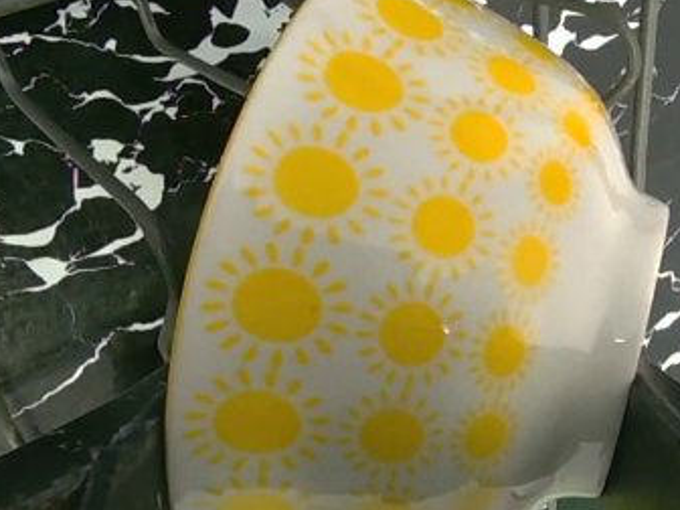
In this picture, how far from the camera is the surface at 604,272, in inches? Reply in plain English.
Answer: The depth of the surface at 604,272 is 4.2 inches.
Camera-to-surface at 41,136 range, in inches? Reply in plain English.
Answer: Looking through the camera, the surface at 41,136 is about 7.5 inches away.
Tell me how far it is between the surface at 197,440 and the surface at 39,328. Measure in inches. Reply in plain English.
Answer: Measured point to point, the surface at 197,440 and the surface at 39,328 are 5.1 inches apart.
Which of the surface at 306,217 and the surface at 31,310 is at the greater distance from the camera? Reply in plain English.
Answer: Seen from the camera, of the surface at 306,217 and the surface at 31,310 the further one is the surface at 31,310.
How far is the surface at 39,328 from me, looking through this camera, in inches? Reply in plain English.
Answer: The surface at 39,328 is at a depth of 8.4 inches.
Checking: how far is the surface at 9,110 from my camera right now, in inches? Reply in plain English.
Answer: The surface at 9,110 has a depth from the camera of 7.3 inches.
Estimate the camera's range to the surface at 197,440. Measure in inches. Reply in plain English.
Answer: The surface at 197,440 sits 3.8 inches from the camera.
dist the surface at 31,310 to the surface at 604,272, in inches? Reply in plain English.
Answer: Measured point to point, the surface at 31,310 and the surface at 604,272 are 6.1 inches apart.
